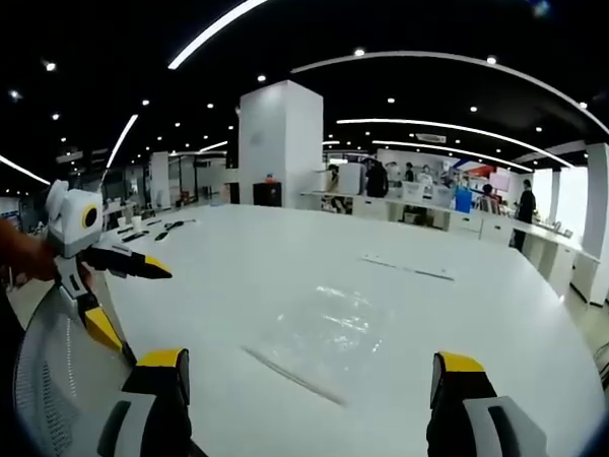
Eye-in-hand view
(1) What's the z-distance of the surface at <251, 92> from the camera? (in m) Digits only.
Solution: 2.85
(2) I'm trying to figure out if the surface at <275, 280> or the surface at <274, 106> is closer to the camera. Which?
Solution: surface at <275, 280>
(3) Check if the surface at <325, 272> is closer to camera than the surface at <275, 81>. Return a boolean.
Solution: True
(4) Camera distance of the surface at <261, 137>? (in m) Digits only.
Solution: 2.91
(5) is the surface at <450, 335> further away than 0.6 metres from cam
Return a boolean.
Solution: False
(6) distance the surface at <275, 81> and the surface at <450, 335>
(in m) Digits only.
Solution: 3.50
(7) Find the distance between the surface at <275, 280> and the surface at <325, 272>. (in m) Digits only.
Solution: 0.13
